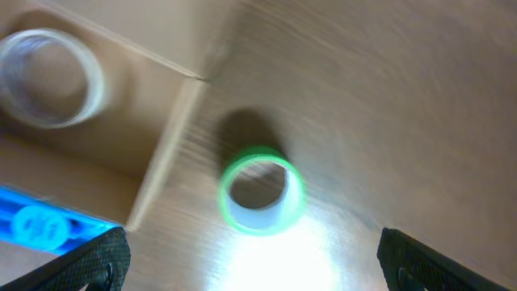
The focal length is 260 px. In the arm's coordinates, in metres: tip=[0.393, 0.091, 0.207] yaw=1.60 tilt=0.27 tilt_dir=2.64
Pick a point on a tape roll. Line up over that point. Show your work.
Tape roll: at (262, 221)
Going straight down, the gripper lands at: (231, 138)
Gap right in the image ~ 0.033 m
Gap up in the image ~ -0.091 m
Image right, in the arm's axes = (cos(yaw), sin(yaw)) = (cos(1.60), sin(1.60)) = (-0.029, 1.000)
Image up, in the arm's axes = (-sin(yaw), cos(yaw)) = (-1.000, -0.029)
Move = gap right * image right + gap up * image up = 0.033 * (-0.029, 1.000) + (-0.091) * (-1.000, -0.029) = (0.090, 0.036) m
New position = tip + move = (0.393, 0.091) + (0.090, 0.036) = (0.483, 0.127) m
Distance to move = sqrt(0.090**2 + 0.036**2) = 0.097 m
Lined up already (within 0.02 m)? 0.097 >= 0.02, so no
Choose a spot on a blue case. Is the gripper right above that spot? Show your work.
Blue case: at (40, 226)
Going straight down, the gripper lands at: (231, 138)
Gap right in the image ~ -0.205 m
Gap up in the image ~ -0.086 m
Image right, in the arm's axes = (cos(yaw), sin(yaw)) = (cos(1.60), sin(1.60)) = (-0.029, 1.000)
Image up, in the arm's axes = (-sin(yaw), cos(yaw)) = (-1.000, -0.029)
Move = gap right * image right + gap up * image up = -0.205 * (-0.029, 1.000) + (-0.086) * (-1.000, -0.029) = (0.092, -0.203) m
New position = tip + move = (0.393, 0.091) + (0.092, -0.203) = (0.485, -0.112) m
Distance to move = sqrt(0.092**2 + (-0.203)**2) = 0.223 m
Lined up (within 0.02 m)? 0.223 >= 0.02, so no
